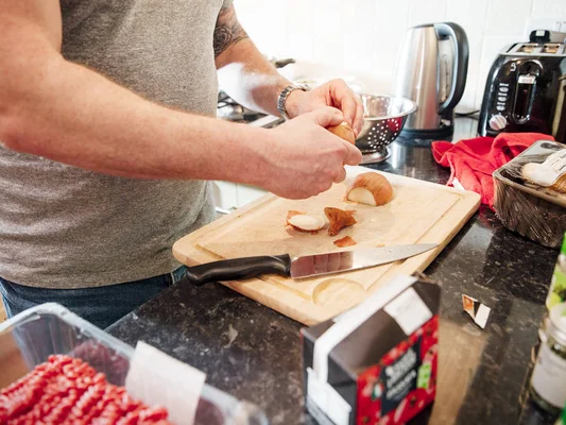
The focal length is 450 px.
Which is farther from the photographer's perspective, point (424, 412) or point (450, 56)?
point (450, 56)

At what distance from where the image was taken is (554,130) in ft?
3.94

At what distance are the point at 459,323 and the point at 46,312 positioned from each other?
1.83 ft

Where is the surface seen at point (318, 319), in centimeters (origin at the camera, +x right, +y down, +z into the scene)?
(5, 15, 63)

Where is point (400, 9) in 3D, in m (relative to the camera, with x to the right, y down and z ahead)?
(0.41, -0.71, 1.56)

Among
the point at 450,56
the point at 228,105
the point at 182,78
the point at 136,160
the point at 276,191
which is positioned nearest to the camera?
the point at 136,160

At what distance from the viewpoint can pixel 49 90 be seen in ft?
1.69

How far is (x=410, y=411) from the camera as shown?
0.48 m

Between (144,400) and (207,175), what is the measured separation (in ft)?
0.95

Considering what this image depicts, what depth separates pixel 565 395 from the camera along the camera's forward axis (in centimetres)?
45

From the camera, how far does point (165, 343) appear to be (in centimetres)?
62

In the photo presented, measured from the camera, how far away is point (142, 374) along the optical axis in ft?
1.61

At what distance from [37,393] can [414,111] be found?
114cm

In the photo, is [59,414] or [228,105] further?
[228,105]

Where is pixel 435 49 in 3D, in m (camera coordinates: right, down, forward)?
(0.46, -0.49, 1.33)

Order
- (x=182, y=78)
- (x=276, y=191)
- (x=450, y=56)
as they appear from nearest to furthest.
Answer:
(x=276, y=191) → (x=182, y=78) → (x=450, y=56)

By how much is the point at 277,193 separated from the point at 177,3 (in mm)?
403

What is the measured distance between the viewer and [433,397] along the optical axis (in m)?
0.51

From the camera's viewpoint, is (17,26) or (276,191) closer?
(17,26)

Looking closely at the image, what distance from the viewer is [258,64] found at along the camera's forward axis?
1.12m

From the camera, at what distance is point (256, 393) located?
21.1 inches

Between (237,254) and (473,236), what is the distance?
0.46m

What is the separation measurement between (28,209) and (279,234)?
0.45m
